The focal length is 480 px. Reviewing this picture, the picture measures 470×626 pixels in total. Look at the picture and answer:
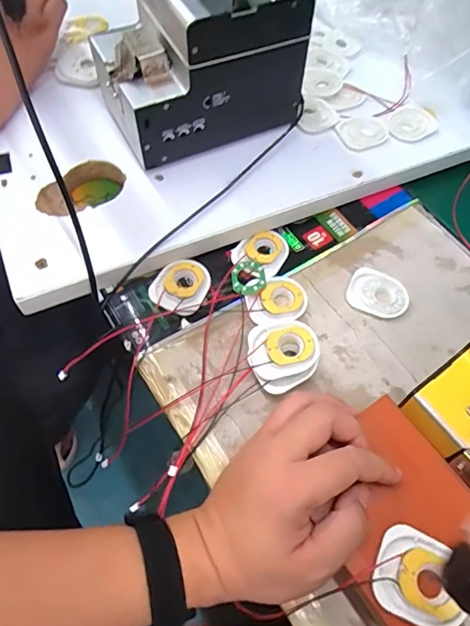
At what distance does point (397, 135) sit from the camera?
0.524 metres

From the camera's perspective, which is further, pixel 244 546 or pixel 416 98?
pixel 416 98

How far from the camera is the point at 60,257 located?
44.3 centimetres

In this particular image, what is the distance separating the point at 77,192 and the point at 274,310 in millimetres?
249

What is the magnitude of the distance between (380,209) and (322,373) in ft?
0.667

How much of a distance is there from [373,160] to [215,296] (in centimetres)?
23.5

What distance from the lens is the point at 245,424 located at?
40.2 cm

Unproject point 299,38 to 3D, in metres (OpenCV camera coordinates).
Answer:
(0.060, -0.258, 0.432)

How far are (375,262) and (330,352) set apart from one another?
0.386ft

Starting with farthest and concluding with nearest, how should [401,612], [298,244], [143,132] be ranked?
[298,244]
[143,132]
[401,612]

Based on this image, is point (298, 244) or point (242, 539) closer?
point (242, 539)

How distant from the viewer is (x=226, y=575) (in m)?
0.298

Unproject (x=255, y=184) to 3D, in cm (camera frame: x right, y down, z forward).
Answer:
(2.1, -13.1, 48.2)

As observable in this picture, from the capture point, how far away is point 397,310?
45.3cm

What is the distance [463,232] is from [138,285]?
35.0 cm

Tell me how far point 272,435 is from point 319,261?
212 mm

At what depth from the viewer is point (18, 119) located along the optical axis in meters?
0.523

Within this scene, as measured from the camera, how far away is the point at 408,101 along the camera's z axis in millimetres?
547

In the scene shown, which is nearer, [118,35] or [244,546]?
[244,546]

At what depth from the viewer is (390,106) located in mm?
547

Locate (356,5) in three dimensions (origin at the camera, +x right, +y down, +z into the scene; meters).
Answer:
(0.161, -0.407, 0.606)

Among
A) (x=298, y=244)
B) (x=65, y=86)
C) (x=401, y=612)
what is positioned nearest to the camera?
(x=401, y=612)

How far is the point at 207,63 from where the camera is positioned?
0.413m
